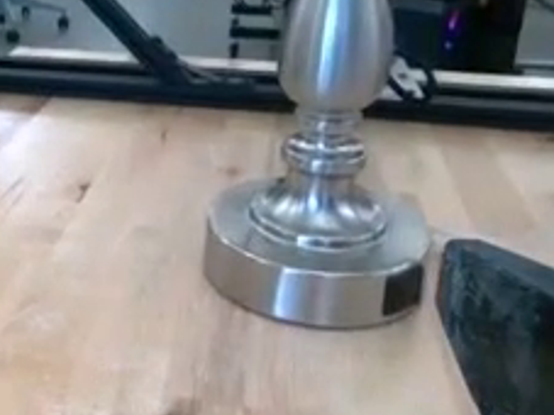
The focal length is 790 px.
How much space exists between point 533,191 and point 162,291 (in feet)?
1.031

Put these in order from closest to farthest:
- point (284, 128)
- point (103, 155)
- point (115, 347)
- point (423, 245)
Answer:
1. point (115, 347)
2. point (423, 245)
3. point (103, 155)
4. point (284, 128)

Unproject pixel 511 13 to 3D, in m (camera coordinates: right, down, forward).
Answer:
(0.750, -0.647, 2.814)

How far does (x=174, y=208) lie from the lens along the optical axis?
0.540 meters

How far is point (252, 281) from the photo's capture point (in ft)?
1.416

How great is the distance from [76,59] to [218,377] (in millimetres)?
501

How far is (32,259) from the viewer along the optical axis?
45.6 cm

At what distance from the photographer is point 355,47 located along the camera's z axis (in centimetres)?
42.3

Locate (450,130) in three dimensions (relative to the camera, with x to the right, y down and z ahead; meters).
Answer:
(0.146, -0.069, 0.744)

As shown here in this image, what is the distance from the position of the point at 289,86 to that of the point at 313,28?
33mm

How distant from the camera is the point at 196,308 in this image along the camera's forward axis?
0.430 meters

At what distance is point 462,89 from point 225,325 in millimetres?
474

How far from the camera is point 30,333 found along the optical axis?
387mm

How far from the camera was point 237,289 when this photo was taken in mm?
438

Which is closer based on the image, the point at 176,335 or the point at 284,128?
the point at 176,335

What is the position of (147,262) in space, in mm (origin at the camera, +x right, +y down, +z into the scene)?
(-77, 33, 470)

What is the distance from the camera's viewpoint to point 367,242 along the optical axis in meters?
0.449

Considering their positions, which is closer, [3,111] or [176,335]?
[176,335]

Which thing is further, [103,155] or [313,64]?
[103,155]

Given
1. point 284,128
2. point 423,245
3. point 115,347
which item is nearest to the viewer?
point 115,347

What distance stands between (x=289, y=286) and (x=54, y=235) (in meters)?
0.157

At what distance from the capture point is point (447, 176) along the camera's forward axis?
64.0cm

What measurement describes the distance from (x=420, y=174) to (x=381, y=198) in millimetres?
157
